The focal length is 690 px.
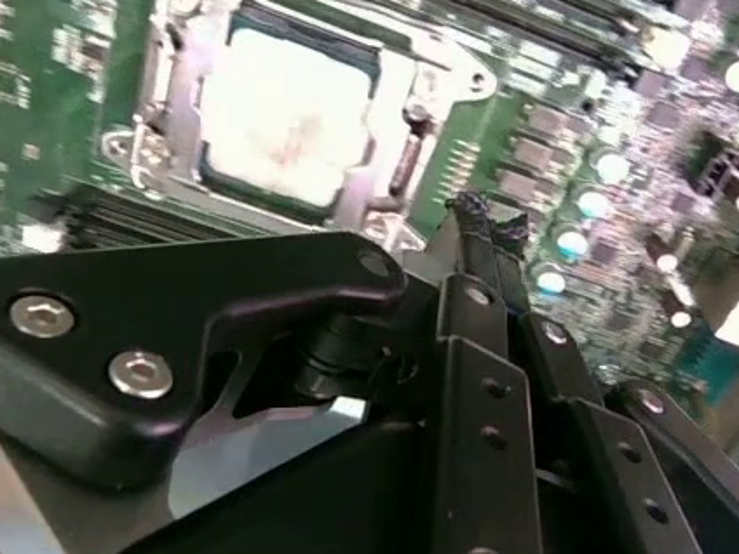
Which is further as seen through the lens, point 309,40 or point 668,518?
point 309,40

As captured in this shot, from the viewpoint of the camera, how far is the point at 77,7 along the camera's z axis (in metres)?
0.20

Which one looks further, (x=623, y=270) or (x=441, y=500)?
(x=623, y=270)

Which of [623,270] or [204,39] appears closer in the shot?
[204,39]

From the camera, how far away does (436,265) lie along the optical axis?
0.14 m

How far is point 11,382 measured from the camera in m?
0.07

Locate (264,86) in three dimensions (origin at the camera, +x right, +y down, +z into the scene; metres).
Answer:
(-0.029, -0.052, 0.193)

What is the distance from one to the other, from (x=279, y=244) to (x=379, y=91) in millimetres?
99

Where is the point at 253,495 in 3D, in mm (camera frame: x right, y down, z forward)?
(-12, 22, 70)

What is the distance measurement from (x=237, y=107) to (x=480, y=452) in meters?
0.15

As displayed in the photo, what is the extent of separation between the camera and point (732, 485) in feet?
0.32

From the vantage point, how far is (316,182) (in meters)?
0.21

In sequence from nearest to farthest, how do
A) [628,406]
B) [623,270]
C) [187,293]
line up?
[187,293] → [628,406] → [623,270]

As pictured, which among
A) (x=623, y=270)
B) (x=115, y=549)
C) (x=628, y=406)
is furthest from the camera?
(x=623, y=270)

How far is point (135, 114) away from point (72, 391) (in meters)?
0.16

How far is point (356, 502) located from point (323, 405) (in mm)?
36

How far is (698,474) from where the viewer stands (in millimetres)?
99

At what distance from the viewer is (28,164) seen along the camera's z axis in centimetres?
22.1

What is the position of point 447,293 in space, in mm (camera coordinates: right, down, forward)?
(13, 3, 116)

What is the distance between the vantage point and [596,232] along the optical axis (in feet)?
0.70

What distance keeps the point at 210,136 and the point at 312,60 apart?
3.8 cm

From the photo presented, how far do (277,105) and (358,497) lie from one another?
142 mm

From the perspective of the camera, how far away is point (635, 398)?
0.11 meters
